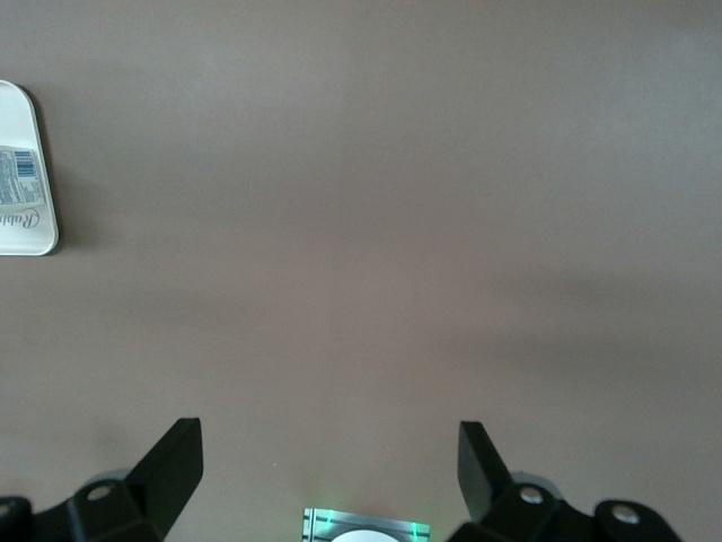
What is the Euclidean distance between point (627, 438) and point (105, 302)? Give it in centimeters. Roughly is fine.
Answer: Around 75 cm.
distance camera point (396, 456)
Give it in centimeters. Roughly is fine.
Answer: Around 63 cm.
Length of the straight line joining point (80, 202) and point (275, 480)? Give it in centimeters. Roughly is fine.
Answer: Around 48 cm.
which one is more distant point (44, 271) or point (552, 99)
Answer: Point (44, 271).
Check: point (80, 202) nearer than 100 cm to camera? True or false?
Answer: True.
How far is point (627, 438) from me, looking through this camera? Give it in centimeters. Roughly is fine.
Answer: Around 59 cm.
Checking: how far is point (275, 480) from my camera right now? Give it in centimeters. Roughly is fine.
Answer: Around 66 cm.
